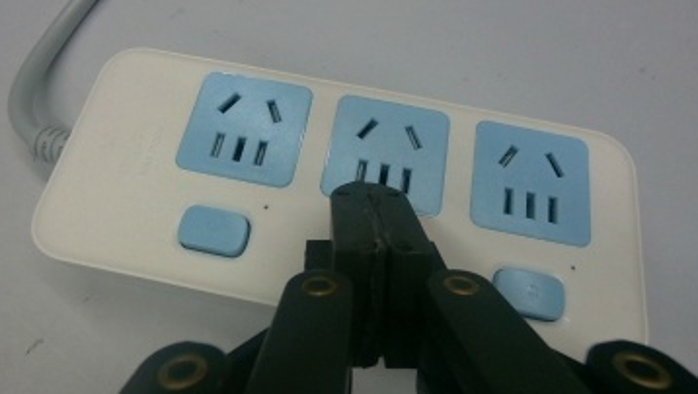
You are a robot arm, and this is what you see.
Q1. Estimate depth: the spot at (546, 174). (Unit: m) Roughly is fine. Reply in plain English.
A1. Maybe 0.13 metres.

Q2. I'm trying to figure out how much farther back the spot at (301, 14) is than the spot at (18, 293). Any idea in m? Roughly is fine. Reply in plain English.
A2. Approximately 0.05 metres.

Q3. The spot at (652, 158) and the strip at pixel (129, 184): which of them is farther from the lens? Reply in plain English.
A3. I'd go with the spot at (652, 158).

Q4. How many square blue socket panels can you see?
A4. You can see three square blue socket panels.

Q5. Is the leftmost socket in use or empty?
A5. The leftmost socket is empty, with nothing plugged into it.

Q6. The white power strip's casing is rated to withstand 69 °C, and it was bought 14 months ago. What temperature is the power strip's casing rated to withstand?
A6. 69 °C

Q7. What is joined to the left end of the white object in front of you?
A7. A grey cable is joined to its left end.

